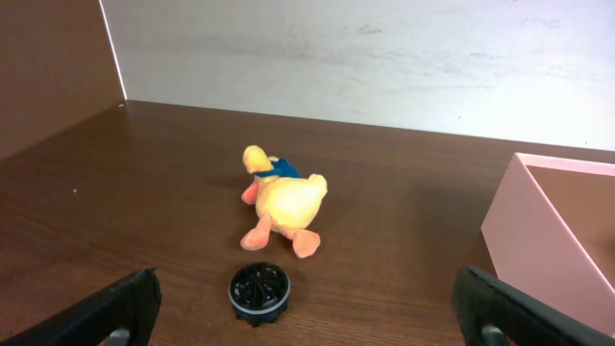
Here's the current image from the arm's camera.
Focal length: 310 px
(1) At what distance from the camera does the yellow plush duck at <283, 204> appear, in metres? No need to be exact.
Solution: 0.32
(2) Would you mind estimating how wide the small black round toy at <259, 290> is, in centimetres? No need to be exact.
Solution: 5
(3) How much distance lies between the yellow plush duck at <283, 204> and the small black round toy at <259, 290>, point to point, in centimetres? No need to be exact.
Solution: 9
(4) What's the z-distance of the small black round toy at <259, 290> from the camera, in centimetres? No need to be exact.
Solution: 26
